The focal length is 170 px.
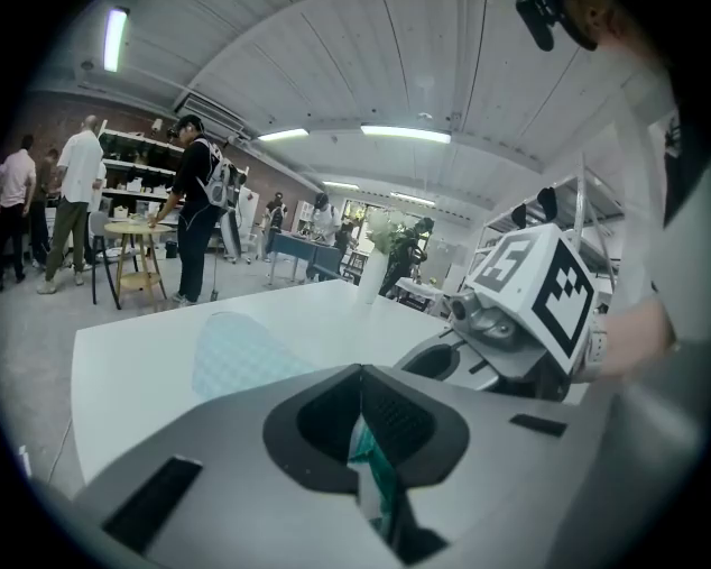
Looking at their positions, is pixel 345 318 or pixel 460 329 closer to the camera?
pixel 460 329

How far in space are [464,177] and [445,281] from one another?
123.14 inches

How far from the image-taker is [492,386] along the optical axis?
7.2cm

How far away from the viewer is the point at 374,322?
17.25 inches

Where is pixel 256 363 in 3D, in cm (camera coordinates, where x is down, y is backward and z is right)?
(10.4, -19.5, -13.2)

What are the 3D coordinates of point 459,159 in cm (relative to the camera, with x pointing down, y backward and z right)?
(-216.0, -224.4, 178.0)

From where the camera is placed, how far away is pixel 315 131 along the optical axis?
230.1cm

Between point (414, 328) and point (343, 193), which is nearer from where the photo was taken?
point (414, 328)

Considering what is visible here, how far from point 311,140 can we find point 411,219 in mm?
4013

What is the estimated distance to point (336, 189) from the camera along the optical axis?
472.2 centimetres

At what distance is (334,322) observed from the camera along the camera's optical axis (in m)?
0.38

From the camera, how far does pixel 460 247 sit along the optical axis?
4675 millimetres

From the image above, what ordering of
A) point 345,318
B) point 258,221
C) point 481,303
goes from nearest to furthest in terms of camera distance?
point 481,303 < point 345,318 < point 258,221

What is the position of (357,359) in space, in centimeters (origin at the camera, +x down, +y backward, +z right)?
(12.9, -27.5, 0.3)

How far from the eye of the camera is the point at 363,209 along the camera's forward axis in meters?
4.54

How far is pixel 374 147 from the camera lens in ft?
9.14

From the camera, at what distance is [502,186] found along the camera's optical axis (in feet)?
7.64

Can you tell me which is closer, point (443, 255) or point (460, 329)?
point (460, 329)

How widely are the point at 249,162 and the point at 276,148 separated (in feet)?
2.70

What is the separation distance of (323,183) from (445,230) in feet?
13.15

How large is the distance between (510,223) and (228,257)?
15.612 ft

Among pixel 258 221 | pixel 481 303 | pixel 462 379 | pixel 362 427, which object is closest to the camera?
pixel 462 379

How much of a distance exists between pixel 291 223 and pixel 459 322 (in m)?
5.59
